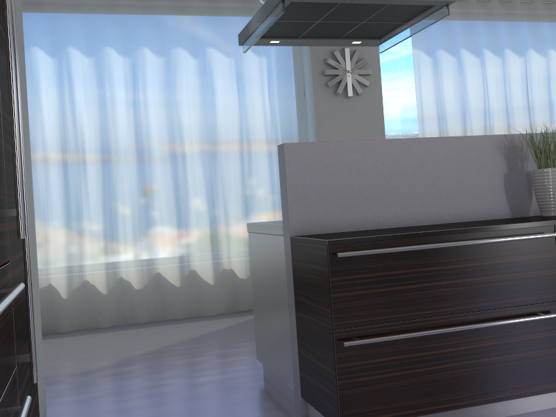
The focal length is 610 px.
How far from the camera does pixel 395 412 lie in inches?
101

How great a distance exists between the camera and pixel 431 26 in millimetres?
6507

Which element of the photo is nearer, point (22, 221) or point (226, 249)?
point (22, 221)

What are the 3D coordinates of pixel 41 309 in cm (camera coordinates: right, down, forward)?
(-208, 89, 536)

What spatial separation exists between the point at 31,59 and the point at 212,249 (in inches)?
92.6

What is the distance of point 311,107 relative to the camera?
6.12 meters

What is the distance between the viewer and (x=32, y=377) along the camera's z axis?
182cm

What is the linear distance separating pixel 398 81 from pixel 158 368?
4139 millimetres

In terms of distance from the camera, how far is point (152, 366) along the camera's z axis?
4.06 metres

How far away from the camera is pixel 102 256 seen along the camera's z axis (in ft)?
17.9

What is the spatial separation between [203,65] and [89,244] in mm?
1970

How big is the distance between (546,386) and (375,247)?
1.04m

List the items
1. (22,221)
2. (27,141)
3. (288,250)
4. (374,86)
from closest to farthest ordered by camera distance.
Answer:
(22,221) < (288,250) < (27,141) < (374,86)

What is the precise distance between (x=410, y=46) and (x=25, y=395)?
18.9 feet

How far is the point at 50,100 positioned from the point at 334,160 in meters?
3.37

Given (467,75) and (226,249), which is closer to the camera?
(226,249)

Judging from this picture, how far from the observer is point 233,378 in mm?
3648

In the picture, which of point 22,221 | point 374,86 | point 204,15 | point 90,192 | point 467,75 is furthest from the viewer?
point 467,75

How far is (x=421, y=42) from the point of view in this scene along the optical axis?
21.3 feet

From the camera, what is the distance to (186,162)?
5.77 m

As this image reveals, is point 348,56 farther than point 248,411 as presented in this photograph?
Yes

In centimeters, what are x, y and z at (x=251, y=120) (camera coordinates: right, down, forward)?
(-26, -85, 596)

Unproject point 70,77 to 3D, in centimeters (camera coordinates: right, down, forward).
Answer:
(-187, -118, 546)
